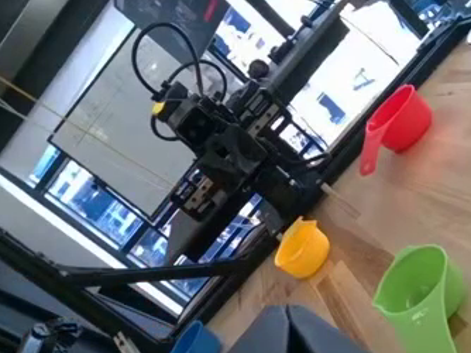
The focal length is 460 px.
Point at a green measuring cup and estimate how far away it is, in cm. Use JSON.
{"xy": [411, 285], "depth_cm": 37.5}
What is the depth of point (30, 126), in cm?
325.0
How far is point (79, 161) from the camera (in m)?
2.940
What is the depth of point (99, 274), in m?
0.789
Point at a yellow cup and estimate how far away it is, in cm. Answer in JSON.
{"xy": [301, 256], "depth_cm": 57.8}
